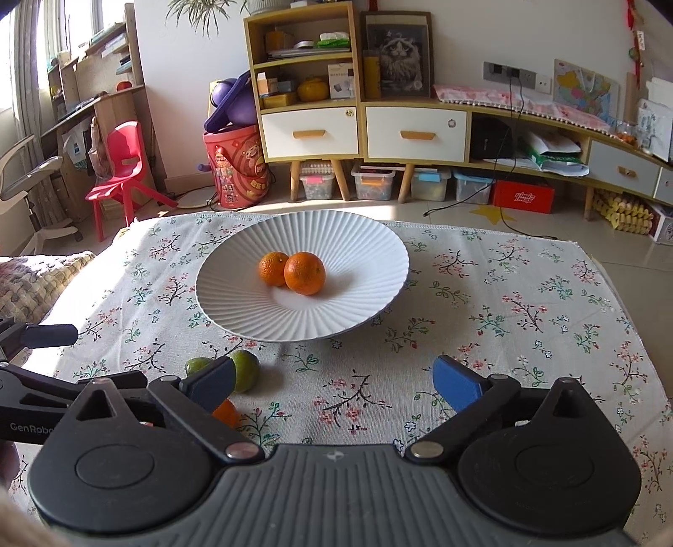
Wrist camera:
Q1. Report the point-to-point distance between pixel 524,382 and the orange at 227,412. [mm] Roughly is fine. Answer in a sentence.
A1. The real-world distance between pixel 524,382 and the orange at 227,412 is approximately 235 mm.

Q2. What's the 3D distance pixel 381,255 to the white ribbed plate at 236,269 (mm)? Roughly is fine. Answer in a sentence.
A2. In the real scene, pixel 381,255 and the white ribbed plate at 236,269 are separated by 153 mm, point to point.

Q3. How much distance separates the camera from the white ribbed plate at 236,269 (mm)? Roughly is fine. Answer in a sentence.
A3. In camera coordinates, the white ribbed plate at 236,269 has a depth of 324 mm.

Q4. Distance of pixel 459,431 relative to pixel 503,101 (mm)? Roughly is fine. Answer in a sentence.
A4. The distance separating pixel 503,101 and pixel 459,431 is roughly 1226 mm.

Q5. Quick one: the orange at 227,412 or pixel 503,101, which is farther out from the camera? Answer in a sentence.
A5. Between pixel 503,101 and the orange at 227,412, the more distant from the lens is pixel 503,101.

